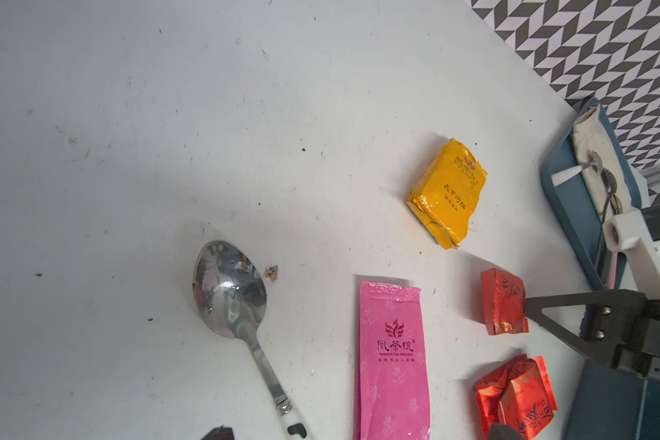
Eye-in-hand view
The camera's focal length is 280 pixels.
pre-approach gripper alignment for the spoon at (228, 283)	5.8 centimeters left, 0.7 centimeters up
the pink sachet at (392, 405) approach depth from fingertips	7.9 centimeters
the pink sachet at (392, 405) lateral displacement from the fingertips	4.3 centimeters right
